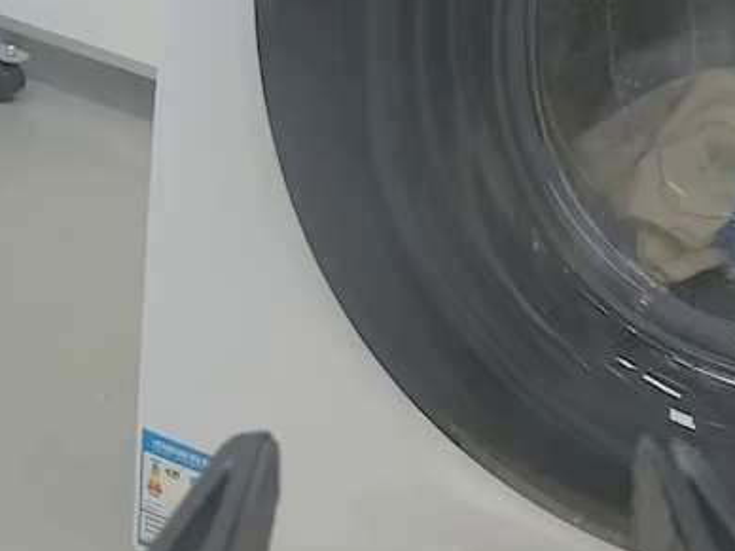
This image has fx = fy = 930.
Of point <277, 339> and point <271, 127>, the one in front from the camera's view is point <271, 127>.
Of point <362, 46> and the pale yellow clothes near <698, 178>, the one in front from the camera's view is point <362, 46>.
Of point <533, 536> and the door near <415, 292>, the one in front from the camera's view is the door near <415, 292>.
